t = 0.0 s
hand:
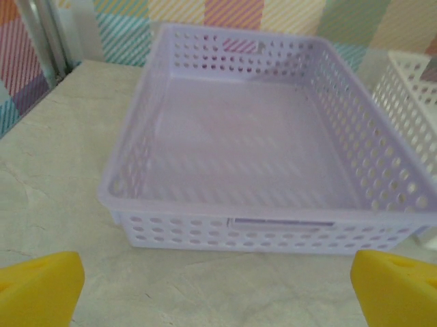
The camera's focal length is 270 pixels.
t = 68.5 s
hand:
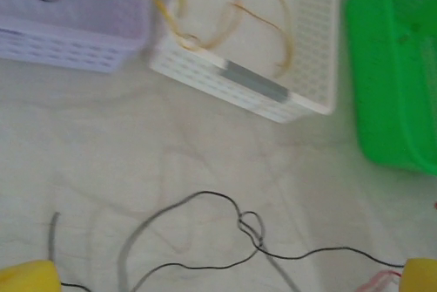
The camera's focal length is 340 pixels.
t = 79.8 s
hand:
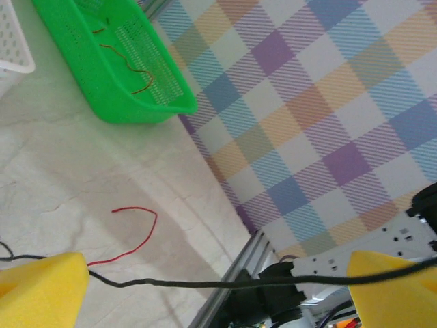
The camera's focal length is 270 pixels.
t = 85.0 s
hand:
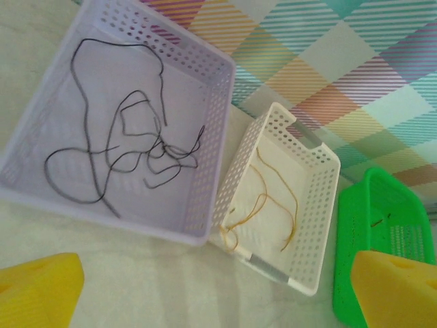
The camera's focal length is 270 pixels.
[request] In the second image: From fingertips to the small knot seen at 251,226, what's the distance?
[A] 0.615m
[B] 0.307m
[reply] B
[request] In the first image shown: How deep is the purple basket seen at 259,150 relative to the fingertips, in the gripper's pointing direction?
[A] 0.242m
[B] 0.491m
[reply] A
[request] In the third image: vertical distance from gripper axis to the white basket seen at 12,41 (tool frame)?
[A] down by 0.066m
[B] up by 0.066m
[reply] B
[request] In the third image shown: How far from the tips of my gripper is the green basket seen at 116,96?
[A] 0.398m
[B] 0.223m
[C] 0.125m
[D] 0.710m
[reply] A
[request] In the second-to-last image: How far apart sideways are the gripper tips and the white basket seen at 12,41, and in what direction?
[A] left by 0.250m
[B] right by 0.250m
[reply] A
